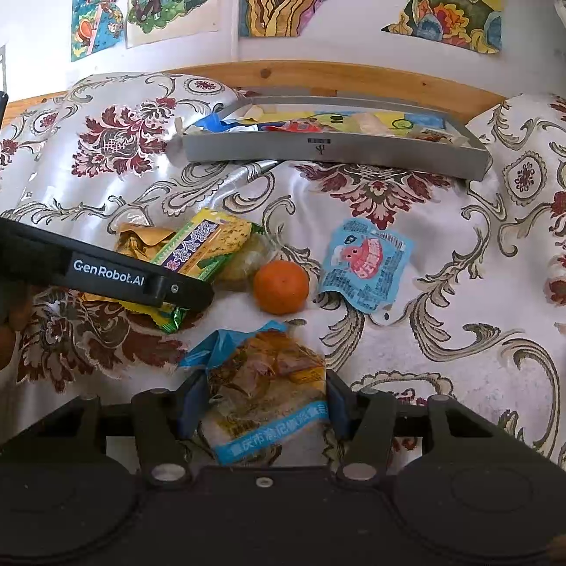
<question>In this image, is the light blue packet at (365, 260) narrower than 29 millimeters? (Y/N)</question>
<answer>N</answer>
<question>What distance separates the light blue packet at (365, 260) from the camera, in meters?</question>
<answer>0.235 meters, roughly.</answer>
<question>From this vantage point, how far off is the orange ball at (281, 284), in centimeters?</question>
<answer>About 21.2 centimeters from the camera.</answer>
